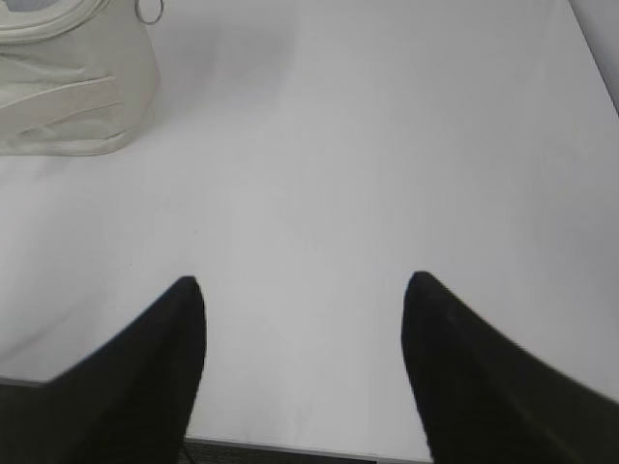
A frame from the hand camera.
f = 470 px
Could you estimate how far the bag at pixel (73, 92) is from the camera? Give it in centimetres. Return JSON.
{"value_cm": 40}
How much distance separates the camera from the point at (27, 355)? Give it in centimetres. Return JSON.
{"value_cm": 36}
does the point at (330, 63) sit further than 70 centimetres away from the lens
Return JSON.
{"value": false}
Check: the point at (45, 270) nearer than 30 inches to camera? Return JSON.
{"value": true}
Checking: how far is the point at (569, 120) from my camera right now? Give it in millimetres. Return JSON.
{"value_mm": 515}
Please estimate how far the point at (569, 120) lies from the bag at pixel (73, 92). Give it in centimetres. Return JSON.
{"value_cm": 49}
